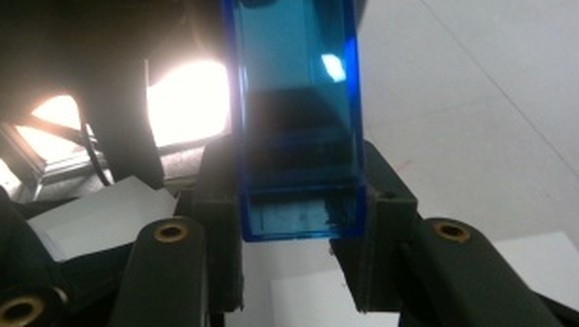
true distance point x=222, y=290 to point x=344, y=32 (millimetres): 56
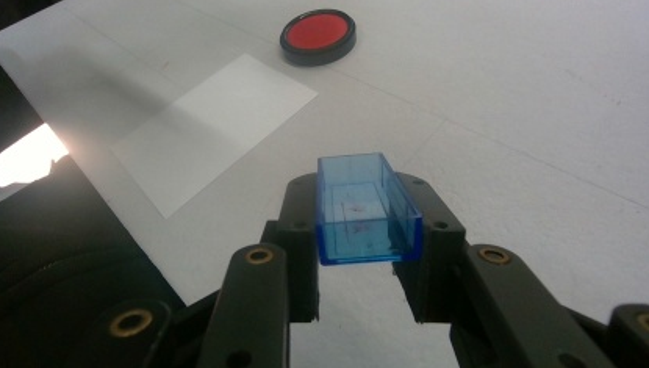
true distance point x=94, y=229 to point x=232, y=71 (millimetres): 173
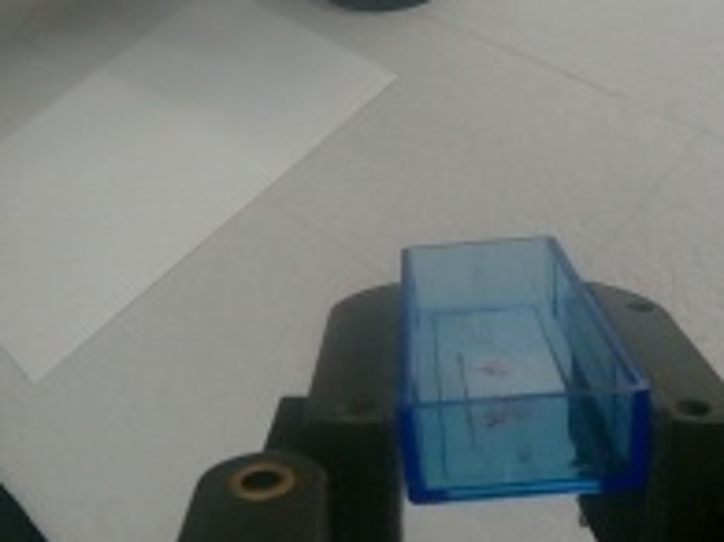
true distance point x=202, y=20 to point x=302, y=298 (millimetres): 145
